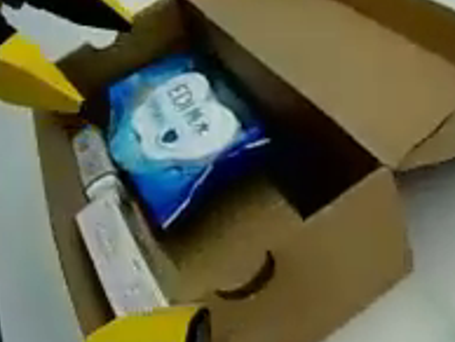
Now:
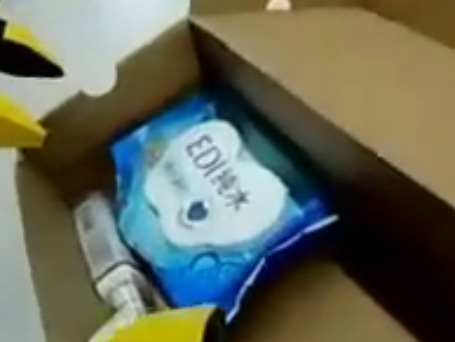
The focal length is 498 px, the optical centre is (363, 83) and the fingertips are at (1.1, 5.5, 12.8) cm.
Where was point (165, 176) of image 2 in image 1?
[149, 112]
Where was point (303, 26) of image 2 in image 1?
[268, 4]
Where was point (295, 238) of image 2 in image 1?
[236, 152]
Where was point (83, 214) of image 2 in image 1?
[80, 140]
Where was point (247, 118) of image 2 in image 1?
[216, 71]
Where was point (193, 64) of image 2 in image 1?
[178, 28]
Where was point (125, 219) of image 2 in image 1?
[114, 142]
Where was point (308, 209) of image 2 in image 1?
[249, 134]
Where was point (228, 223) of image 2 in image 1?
[191, 144]
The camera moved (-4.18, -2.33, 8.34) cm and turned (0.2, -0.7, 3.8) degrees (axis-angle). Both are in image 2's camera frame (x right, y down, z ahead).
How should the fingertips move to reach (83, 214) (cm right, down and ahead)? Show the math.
In image 1: (80, 140)
Lens distortion: too large to triangulate
Estimated depth ≈ 28.3 cm
Right of the camera ≈ -18.5 cm
Down from the camera ≈ 8.6 cm
From the fingertips = (right, down, depth) - fingertips = (-18.5, 8.6, 28.3) - (1.1, 5.5, 12.8) = (-19.6, 3.1, 15.5) cm
Is that point where the fingertips would close? no
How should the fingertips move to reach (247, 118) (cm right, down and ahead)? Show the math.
In image 1: (216, 71)
Lens distortion: small
Without the rotation = (216, 71) rotated by (-0.2, 0.7, -3.8) degrees = (222, 82)
Parallax in y = 82 - 118 = -36 px
Pixels from centre = 82 - 83 = -1 px
Depth = (focal length · move down - pixels from centre · move ahead) / parallax = (498 · (-2.33) - (-1) · 8.34) / (-36) = (-1160.34 - (-8.34)) / (-36) = -1152 / (-36) = 32.0 cm
Right of the camera ≈ -7.6 cm
Down from the camera ≈ 2.3 cm
From the fingertips = (right, down, depth) - fingertips = (-7.6, 2.3, 32.0) - (1.1, 5.5, 12.8) = (-8.7, -3.2, 19.2) cm
Is that point where the fingertips would close? no
